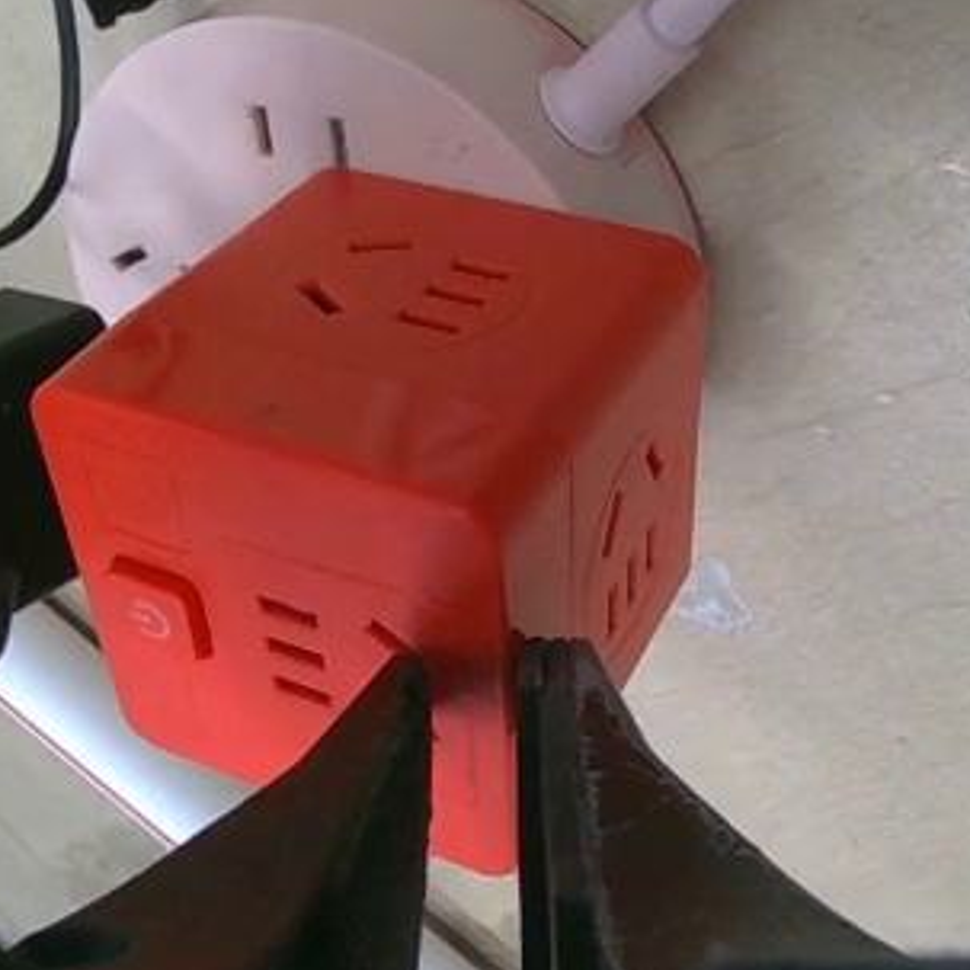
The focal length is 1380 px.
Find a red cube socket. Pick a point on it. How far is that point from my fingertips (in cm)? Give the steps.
Where the fingertips would meet: pixel (497, 667), depth ≈ 14.8 cm
Red cube socket: pixel (376, 430), depth ≈ 14.0 cm
Ahead = object depth − fingertip depth = 14.0 − 14.8 = -0.8 cm
Right of the fingertips ≈ -1.2 cm
Down from the fingertips ≈ -2.5 cm
Distance = √(ahead² + right² + down²) = √((-0.8)² + (-1.2)² + (-2.5)²) = 2.9 cm
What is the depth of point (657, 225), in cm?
19.7
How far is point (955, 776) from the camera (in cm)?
24.8
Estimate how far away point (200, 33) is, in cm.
18.7
